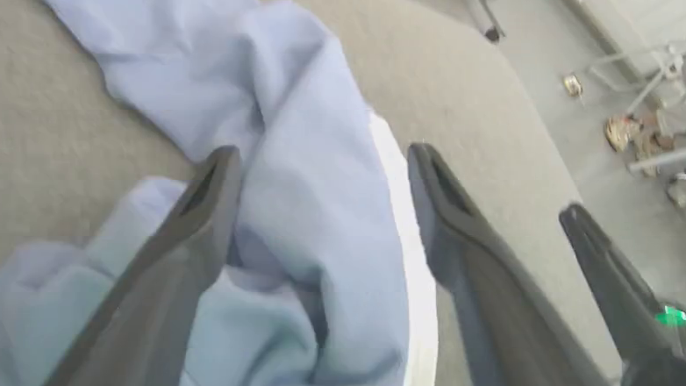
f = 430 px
**distance from camera to point (89, 182)? A rough figure will do. Write numbers in words.**
Seven inches

**Tell me how far it is between point (161, 36) and point (27, 203). A rough figure will do. Write numbers in words.**
Four inches

**For this image, is the camera closer to point (27, 203) or not, when compared with point (375, 25)? (yes/no)**
Yes

**What distance separates point (217, 94) from the camera? A rough figure will do. Write numbers in words.**
Nine inches

